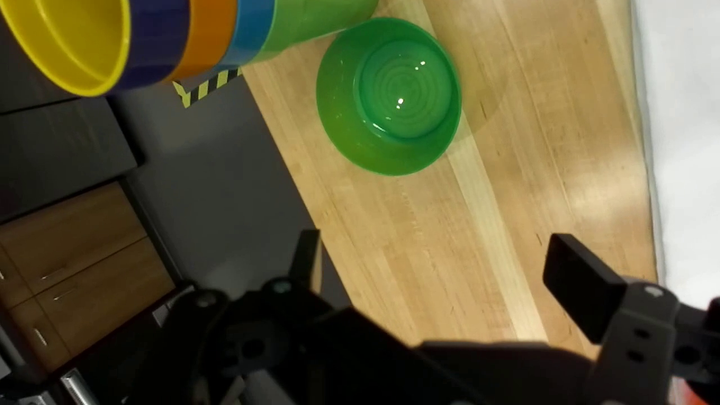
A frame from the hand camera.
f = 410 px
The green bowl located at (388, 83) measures 11.6 cm across.
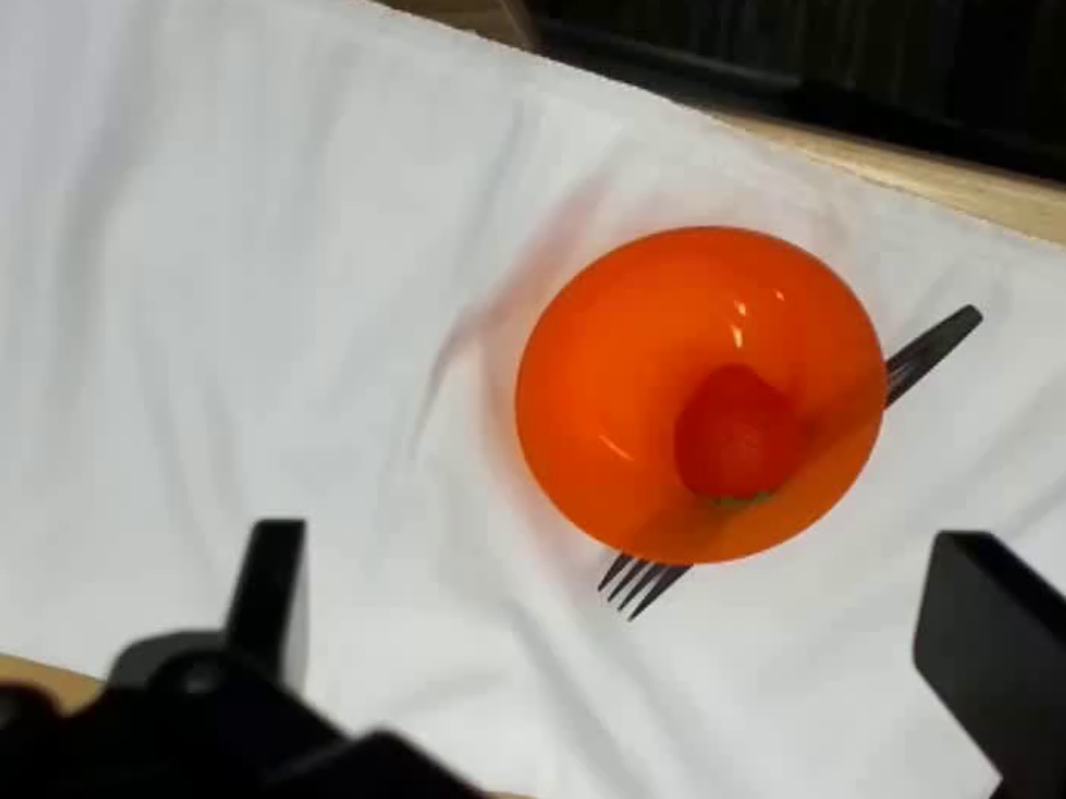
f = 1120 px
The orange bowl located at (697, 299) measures 12.1 cm across.
